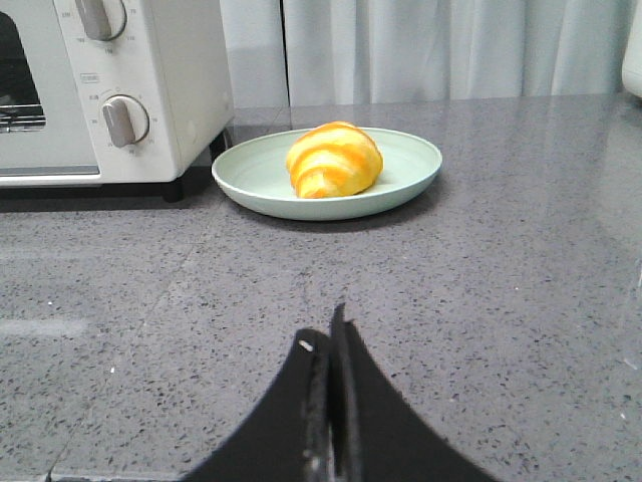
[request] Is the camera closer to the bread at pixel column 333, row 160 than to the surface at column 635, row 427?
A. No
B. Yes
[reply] A
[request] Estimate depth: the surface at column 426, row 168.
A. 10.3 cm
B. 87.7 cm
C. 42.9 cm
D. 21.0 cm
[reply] C
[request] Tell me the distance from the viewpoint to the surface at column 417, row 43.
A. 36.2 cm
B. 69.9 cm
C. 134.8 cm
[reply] B
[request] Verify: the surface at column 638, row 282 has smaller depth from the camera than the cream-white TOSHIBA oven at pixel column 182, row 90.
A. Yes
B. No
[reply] A
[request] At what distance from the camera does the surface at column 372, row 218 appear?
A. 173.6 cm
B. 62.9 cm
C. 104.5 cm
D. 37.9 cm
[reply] D
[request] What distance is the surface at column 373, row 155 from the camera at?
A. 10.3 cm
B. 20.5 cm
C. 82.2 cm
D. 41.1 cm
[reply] D
